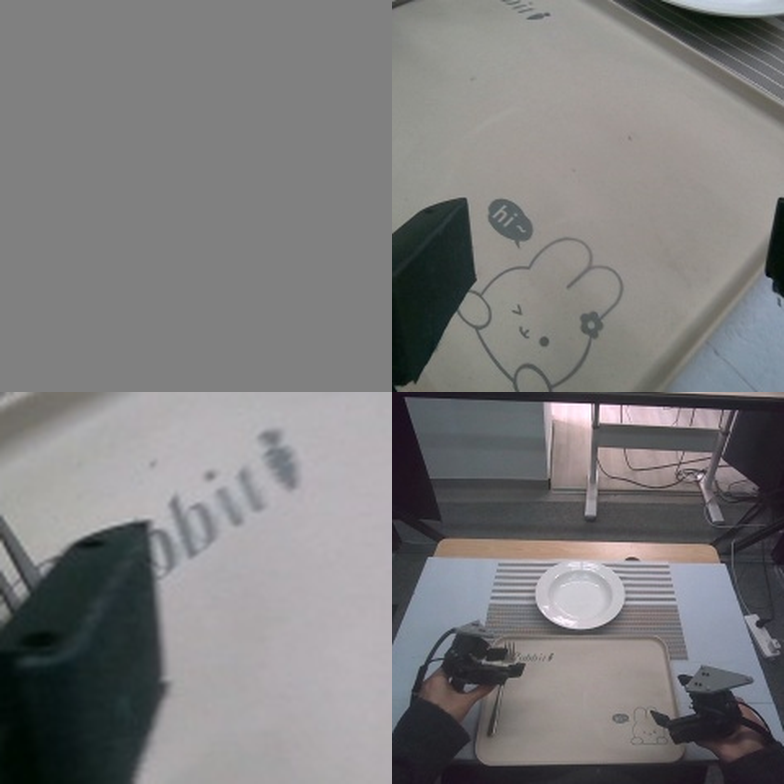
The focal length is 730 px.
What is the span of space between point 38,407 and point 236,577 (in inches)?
2.58

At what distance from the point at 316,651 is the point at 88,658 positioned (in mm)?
106

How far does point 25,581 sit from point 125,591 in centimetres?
8.7

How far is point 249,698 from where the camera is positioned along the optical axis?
0.174m

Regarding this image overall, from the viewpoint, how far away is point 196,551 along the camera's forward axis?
18.9 cm

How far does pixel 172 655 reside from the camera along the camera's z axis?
17.6 cm

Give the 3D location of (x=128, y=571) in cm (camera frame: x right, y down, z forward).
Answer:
(-0.8, -0.2, 10.0)

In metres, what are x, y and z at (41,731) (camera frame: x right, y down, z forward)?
(-0.016, 0.016, 0.081)

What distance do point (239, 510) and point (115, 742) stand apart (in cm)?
11.4

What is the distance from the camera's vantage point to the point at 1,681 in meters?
0.082

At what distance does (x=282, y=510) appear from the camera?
0.198 meters

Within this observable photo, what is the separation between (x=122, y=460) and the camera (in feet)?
0.649

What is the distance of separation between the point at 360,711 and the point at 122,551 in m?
0.095

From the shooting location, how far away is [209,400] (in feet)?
0.690

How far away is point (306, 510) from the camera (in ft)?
0.653

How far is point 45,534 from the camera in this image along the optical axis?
18.6 centimetres

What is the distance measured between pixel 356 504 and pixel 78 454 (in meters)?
0.075

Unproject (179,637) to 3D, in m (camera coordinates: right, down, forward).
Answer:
(-0.003, 0.012, 0.178)
